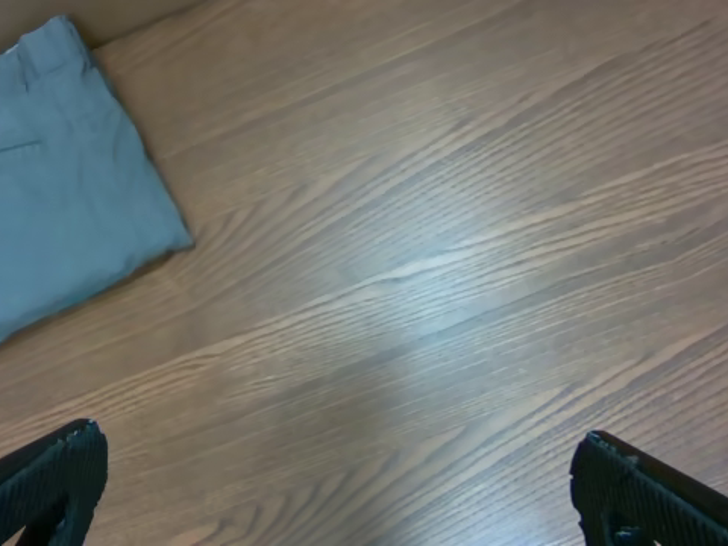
depth difference (the folded grey-green cotton shorts at 8,196 farther than the spot at 652,483): 15 inches.
